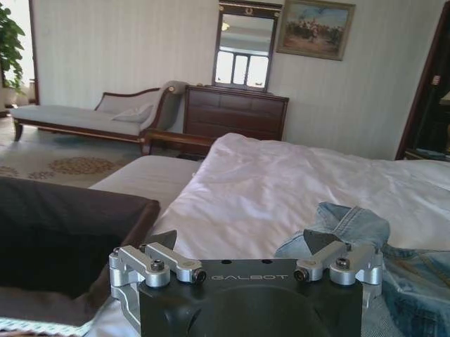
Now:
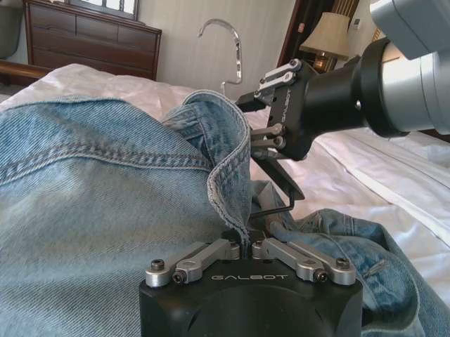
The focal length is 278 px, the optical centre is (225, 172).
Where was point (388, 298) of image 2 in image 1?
out of view
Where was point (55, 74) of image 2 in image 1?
[223, 142]
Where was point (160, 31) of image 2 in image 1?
[287, 99]
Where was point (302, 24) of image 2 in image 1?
[437, 76]
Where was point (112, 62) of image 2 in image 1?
[245, 127]
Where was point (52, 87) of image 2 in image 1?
[227, 153]
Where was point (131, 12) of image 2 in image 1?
[262, 86]
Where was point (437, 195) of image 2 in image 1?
out of view
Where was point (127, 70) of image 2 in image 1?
[257, 134]
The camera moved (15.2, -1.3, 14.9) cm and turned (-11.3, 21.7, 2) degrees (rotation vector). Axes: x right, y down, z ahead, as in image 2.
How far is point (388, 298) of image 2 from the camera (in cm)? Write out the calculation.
Same point in image 1: out of view, so can't triangulate
Estimated depth ≈ 28.9 cm
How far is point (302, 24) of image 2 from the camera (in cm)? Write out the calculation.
Same point in image 1: (437, 76)
Lens distortion: small
Without the rotation = (437, 76) rotated by (11.3, -21.7, -2) degrees = (309, 29)
Shift in x = 309 − 302 = 7 px, too small to triangulate
Estimated depth ≈ 338.7 cm
